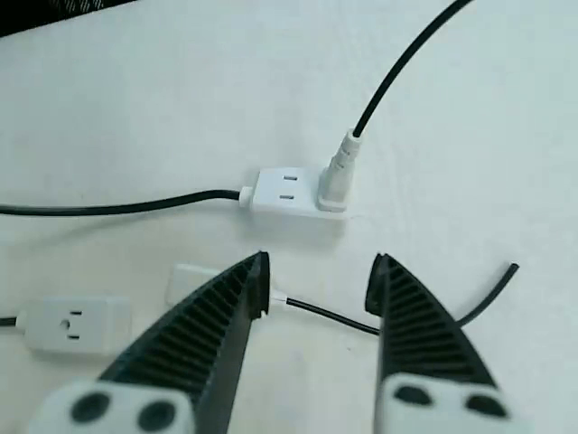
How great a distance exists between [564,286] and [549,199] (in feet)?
0.137

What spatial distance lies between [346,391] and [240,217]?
0.333 ft

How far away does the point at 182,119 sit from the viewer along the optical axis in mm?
228

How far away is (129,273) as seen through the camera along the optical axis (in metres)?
0.222

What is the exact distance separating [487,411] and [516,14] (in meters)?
0.215

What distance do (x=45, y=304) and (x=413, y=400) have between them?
8.05 inches

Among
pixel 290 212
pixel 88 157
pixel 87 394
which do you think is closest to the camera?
pixel 87 394

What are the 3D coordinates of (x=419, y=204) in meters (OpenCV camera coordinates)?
(0.069, -0.003, 0.208)

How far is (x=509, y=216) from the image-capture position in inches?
7.96

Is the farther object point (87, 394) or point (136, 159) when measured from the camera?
point (136, 159)

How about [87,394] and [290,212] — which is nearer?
[87,394]

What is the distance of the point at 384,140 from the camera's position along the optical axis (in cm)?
21.4

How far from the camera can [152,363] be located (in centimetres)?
8.5

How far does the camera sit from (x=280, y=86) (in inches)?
8.80

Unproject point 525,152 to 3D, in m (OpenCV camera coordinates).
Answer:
(0.120, -0.029, 0.205)

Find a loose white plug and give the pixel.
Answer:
(191, 281)

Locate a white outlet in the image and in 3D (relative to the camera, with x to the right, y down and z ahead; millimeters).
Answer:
(287, 190), at (2, -10, 197)

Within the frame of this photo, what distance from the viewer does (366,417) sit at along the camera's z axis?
0.199m

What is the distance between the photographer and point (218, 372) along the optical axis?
0.089m
